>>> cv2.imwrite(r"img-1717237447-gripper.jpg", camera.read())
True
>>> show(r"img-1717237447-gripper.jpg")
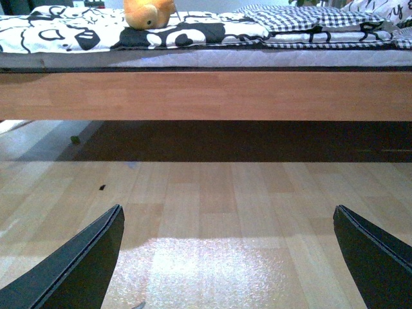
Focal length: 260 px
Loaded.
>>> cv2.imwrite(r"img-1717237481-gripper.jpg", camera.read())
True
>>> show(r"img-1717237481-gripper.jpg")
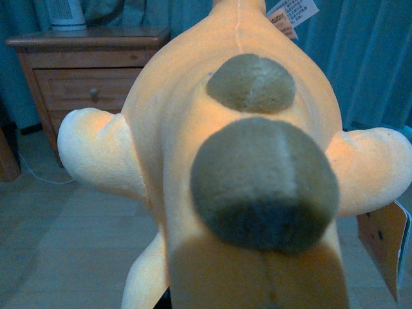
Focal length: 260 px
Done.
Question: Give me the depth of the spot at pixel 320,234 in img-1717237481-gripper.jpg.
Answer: 51 millimetres

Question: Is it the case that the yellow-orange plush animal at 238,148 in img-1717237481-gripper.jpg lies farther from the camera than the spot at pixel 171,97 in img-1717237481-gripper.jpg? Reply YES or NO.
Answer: NO

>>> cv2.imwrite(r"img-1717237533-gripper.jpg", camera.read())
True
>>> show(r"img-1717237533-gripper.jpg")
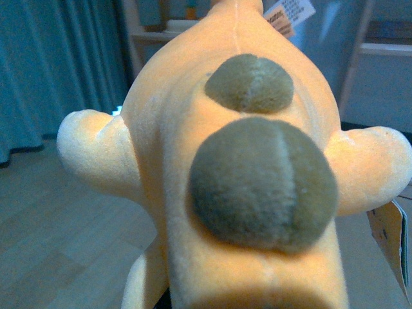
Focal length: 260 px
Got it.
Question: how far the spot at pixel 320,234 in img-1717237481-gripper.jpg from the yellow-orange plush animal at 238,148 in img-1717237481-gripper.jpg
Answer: 24 millimetres

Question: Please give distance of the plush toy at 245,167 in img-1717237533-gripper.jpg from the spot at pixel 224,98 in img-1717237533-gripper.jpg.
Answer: 22 millimetres

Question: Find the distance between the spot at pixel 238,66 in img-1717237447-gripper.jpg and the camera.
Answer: 845 millimetres

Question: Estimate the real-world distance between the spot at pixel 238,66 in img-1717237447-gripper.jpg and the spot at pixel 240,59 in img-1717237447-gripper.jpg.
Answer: 20 millimetres

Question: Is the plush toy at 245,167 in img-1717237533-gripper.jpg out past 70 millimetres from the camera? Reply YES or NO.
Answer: NO

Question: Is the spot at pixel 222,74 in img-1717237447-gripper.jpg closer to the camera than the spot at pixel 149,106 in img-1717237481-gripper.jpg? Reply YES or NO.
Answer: NO

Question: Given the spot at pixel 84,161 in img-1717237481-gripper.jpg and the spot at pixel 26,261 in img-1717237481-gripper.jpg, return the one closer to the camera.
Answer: the spot at pixel 84,161 in img-1717237481-gripper.jpg

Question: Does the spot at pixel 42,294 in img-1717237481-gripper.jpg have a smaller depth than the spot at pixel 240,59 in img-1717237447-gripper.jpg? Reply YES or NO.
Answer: YES

